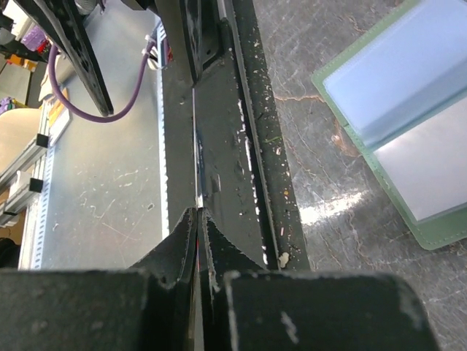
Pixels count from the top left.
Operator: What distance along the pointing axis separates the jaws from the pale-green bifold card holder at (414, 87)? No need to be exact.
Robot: 93 mm
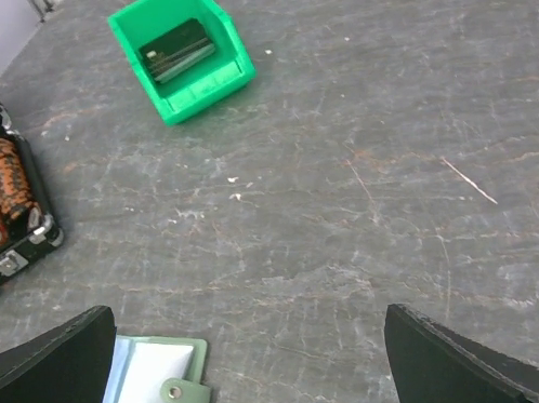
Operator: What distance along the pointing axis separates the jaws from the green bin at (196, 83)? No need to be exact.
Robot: 412 mm
